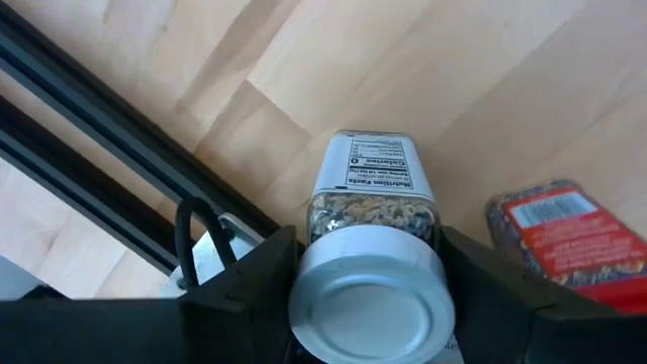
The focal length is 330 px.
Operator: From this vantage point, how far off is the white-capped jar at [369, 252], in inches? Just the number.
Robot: 3.1
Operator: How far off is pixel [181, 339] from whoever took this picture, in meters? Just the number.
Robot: 0.041
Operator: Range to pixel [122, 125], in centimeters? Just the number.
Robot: 17.4
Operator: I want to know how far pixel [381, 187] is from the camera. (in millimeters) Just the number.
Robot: 108
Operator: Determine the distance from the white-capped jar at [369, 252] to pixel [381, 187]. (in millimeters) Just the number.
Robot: 34
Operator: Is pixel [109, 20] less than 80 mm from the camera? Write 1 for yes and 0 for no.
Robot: 0
